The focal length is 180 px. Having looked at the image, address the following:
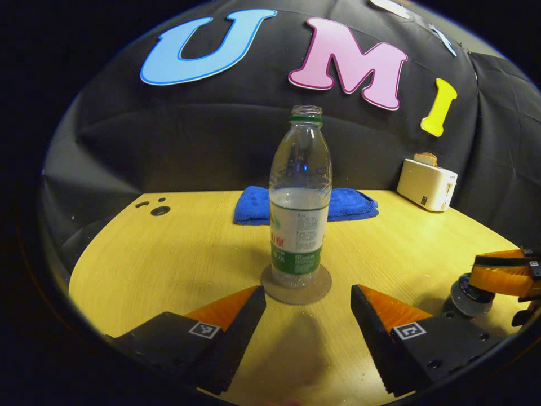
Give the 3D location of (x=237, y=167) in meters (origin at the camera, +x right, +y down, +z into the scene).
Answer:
(-0.074, -0.088, 0.380)

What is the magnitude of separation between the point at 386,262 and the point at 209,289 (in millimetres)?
237

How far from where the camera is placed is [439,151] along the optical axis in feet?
1.216

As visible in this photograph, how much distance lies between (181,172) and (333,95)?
1.251ft

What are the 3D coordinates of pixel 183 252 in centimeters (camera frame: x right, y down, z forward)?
(-12.7, 7.7, 22.5)

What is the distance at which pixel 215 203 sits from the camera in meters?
0.363

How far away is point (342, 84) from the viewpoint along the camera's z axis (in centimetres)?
27.2

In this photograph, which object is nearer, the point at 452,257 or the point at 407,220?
the point at 452,257

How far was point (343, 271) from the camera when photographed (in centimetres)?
19.7

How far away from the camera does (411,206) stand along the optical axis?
0.376m

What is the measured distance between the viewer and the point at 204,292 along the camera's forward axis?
0.173 meters

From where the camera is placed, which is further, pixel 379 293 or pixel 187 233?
pixel 187 233

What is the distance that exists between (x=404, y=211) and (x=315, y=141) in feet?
1.230

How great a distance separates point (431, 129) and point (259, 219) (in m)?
0.584

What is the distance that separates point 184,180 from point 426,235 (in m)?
0.546

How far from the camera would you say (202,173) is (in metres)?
0.381

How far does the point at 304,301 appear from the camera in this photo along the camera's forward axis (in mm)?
165

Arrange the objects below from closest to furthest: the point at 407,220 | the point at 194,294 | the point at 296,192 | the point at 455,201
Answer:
the point at 296,192
the point at 194,294
the point at 407,220
the point at 455,201

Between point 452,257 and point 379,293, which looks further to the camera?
point 452,257

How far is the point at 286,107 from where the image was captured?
1.012ft

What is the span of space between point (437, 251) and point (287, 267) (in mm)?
273

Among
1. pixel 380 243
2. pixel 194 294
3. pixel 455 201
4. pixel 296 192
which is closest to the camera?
pixel 296 192

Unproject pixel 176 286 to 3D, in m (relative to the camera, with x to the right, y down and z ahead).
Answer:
(-0.120, 0.111, 0.174)
